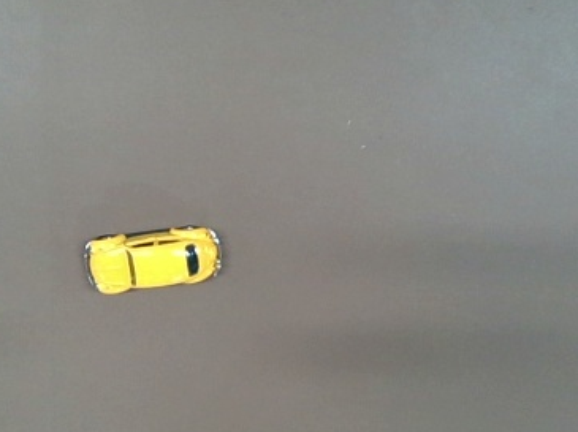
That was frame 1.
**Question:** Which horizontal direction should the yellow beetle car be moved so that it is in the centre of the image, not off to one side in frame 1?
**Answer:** right

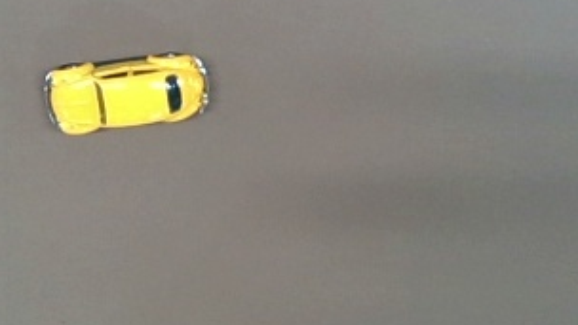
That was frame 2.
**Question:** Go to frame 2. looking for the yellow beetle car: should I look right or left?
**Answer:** left

